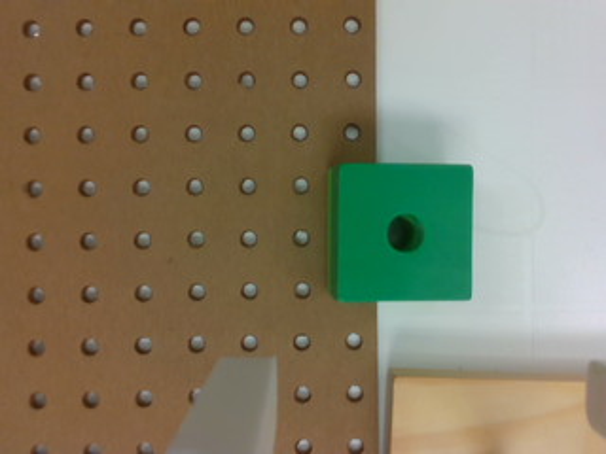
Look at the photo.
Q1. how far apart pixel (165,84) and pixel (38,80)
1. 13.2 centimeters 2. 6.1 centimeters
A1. 2

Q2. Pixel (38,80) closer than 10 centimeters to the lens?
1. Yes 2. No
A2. 2

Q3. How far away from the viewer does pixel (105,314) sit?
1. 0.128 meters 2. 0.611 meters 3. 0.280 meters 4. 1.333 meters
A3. 3

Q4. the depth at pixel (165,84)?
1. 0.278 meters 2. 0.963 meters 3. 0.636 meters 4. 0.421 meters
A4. 1

